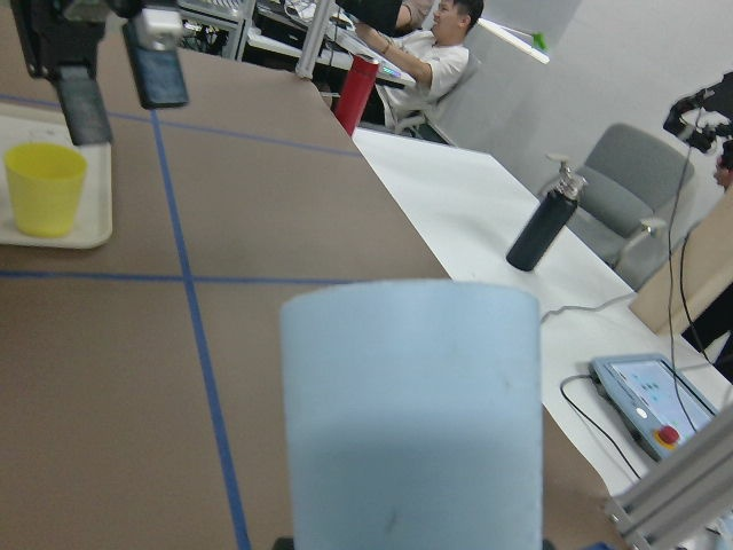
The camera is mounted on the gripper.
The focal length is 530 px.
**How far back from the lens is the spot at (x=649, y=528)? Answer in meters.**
The depth is 0.511 m.

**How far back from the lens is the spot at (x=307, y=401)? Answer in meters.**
The depth is 0.110 m.

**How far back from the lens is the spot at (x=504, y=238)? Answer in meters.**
The depth is 1.261 m.

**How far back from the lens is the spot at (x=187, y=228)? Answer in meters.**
The depth is 0.681 m.

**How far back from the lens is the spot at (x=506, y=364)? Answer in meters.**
The depth is 0.109 m.

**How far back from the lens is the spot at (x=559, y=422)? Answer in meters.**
The depth is 0.812 m.

